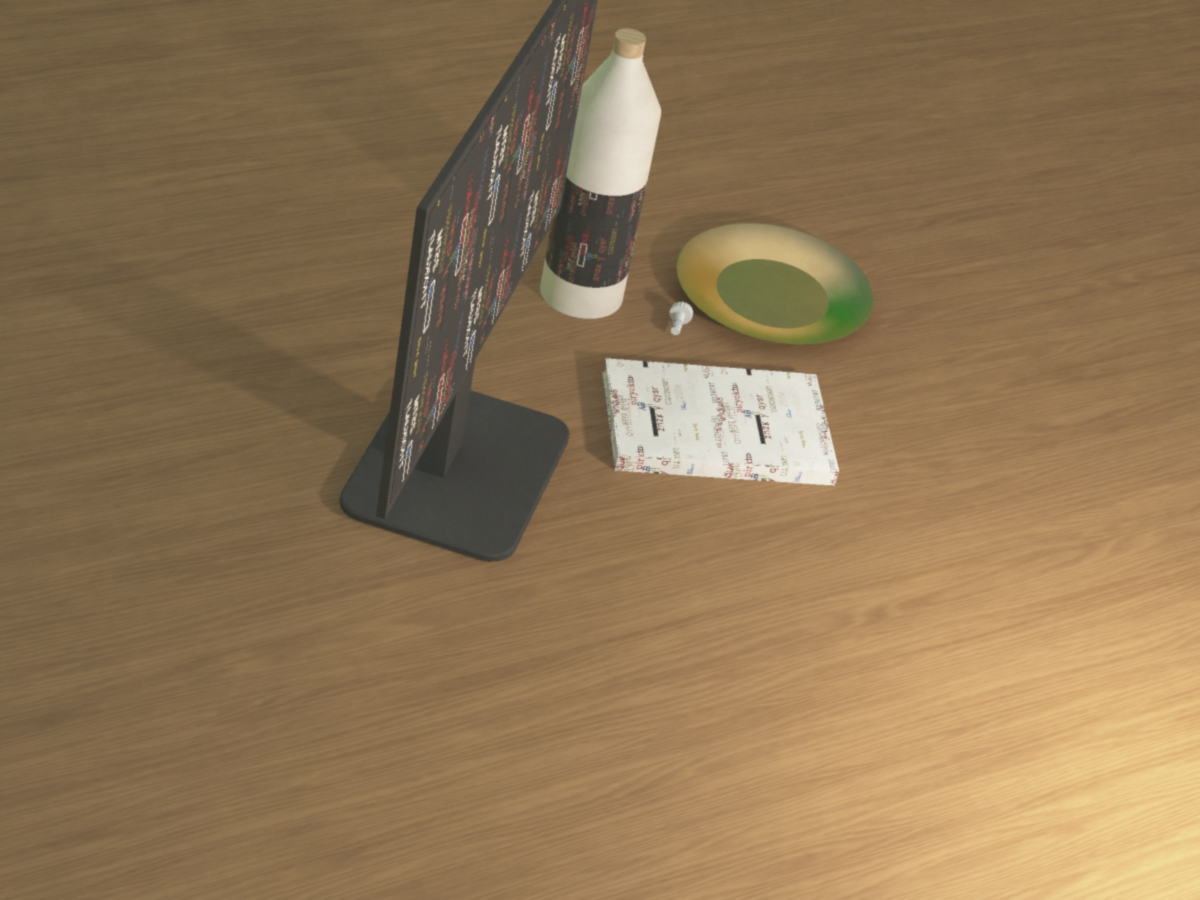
Tell me how far into the scene the monitor @ (461, 303) sits, measured from the camera. A rough figure will do. -> 2.0 meters from the camera.
Tell me how far into the scene the book @ (718, 422) sits, measured from the camera. A rough figure will do. -> 2.3 meters from the camera.
Tell me how far into the scene the surface at (24, 583) sits, measured from the camera. A rough figure will do. -> 2.0 meters from the camera.
Tell me how far into the scene the bolt @ (680, 316) sits, measured from the camera. A rough figure will do. -> 2.4 meters from the camera.
Tell me how far into the scene the surface at (661, 498) sits, measured from the camera. A rough figure will do. -> 2.2 meters from the camera.
Tell me how far into the scene the plate @ (775, 283) sits, measured from the camera. A rough figure will do. -> 2.5 meters from the camera.
In the actual world, the bolt @ (680, 316) is how far from the surface at (661, 498)? A rough figure will do. -> That's roughly 0.3 meters.
which of the surface at (510, 491) and the surface at (675, 146) does the camera see from farther away -> The surface at (675, 146) is more distant.
